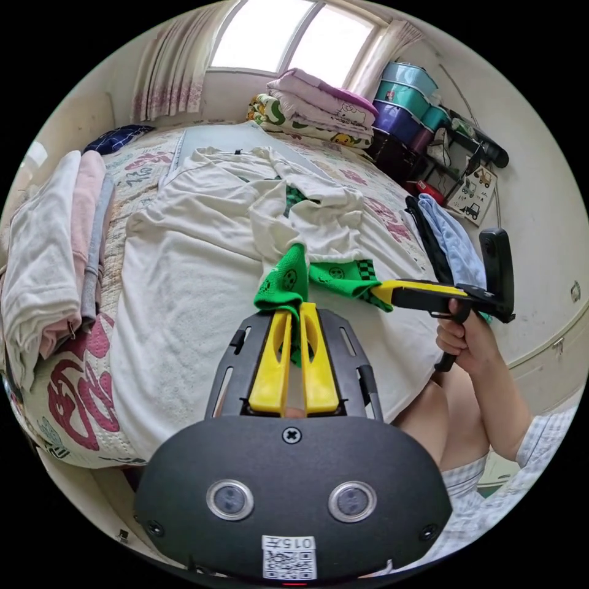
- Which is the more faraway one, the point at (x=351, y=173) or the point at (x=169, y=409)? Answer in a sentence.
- Depth comparison of the point at (x=351, y=173) and the point at (x=169, y=409): the farther is the point at (x=351, y=173).
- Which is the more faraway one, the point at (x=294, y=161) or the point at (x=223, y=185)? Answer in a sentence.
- Depth comparison of the point at (x=294, y=161) and the point at (x=223, y=185): the farther is the point at (x=294, y=161).
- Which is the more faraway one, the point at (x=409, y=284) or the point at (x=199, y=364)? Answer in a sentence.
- Depth comparison of the point at (x=409, y=284) and the point at (x=199, y=364): the farther is the point at (x=409, y=284).
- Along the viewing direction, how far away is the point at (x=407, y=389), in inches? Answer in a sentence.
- The distance between the lens and the point at (x=407, y=389) is 8.7 inches.
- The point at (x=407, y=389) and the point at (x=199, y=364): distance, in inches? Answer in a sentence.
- The distance from the point at (x=407, y=389) to the point at (x=199, y=364) is 11.8 inches.
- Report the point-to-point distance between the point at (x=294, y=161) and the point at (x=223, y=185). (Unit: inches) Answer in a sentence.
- The segment joining the point at (x=294, y=161) and the point at (x=223, y=185) has a length of 16.0 inches.
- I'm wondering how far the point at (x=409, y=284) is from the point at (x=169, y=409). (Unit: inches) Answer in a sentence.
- The distance separating the point at (x=169, y=409) and the point at (x=409, y=284) is roughly 12.7 inches.
